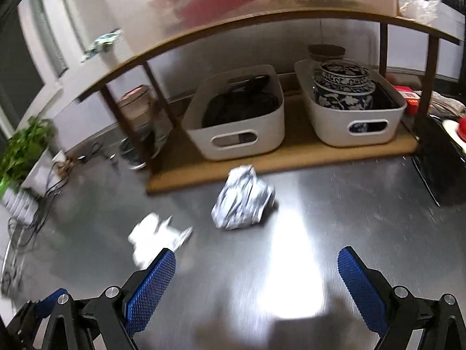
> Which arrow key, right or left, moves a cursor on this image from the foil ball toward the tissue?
Left
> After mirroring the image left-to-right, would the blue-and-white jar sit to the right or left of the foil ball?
Left
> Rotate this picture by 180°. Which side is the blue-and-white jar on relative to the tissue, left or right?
Left
